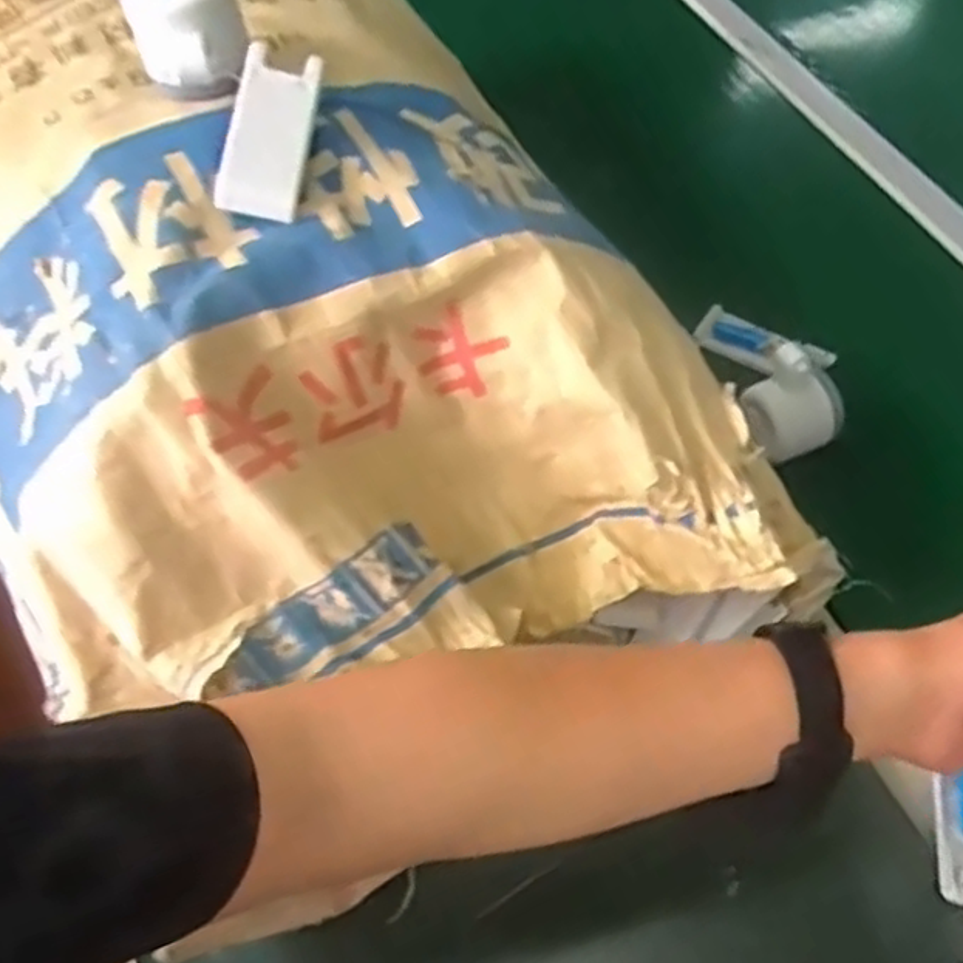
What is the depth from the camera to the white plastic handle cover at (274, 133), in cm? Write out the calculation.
Edge pixels: (264, 44), (227, 212)
Physical size across the view ≈ 8.9 cm
Size in pixels = √((264 − 227)² + (212 − 44)²) = 172 px
Focal length ≈ 930 px
Depth = focal length × physical size ÷ size in pixels = 930 × 8.9 ÷ 172 = 48.1 cm
